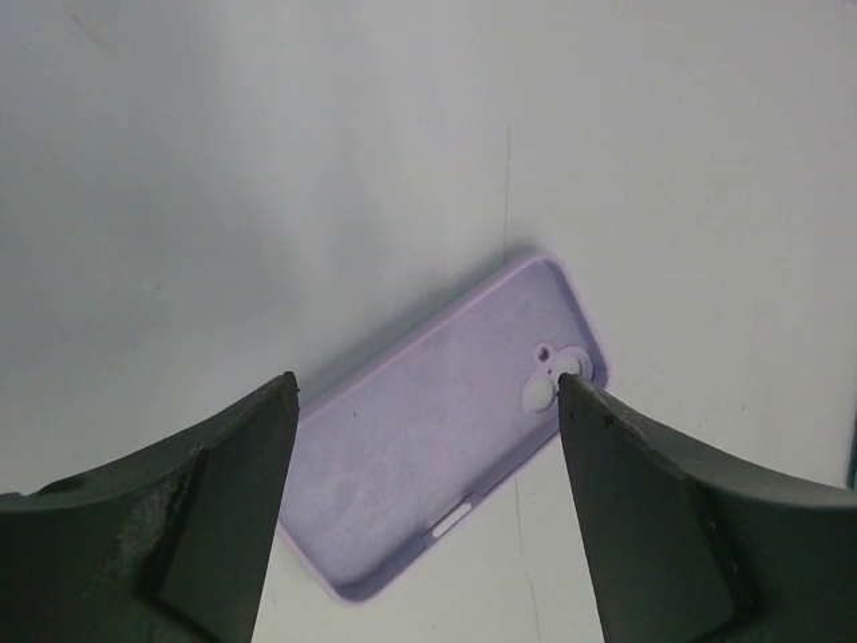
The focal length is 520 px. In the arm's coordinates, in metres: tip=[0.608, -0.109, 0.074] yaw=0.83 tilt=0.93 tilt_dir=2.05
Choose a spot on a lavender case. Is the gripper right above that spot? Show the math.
Lavender case: pixel (442, 469)
Spot straight below the gripper: (375, 370)
Error right in the image ≈ 0.029 m
Error up in the image ≈ -0.042 m
Image right, in the arm's axes = (cos(yaw), sin(yaw)) = (cos(0.83), sin(0.83)) = (0.675, 0.738)
Image up, in the arm's axes = (-sin(yaw), cos(yaw)) = (-0.738, 0.675)
Move = error right · image right + error up · image up = 0.029 · (0.675, 0.738) + (-0.042) · (-0.738, 0.675) = (0.051, -0.007) m
New position = tip + move = (0.608, -0.109) + (0.051, -0.007) = (0.659, -0.116) m
Length of the move = √(0.051² + (-0.007)²) = 0.051 m
Lined up (within 0.02 m)? 0.051 ≥ 0.02, so no
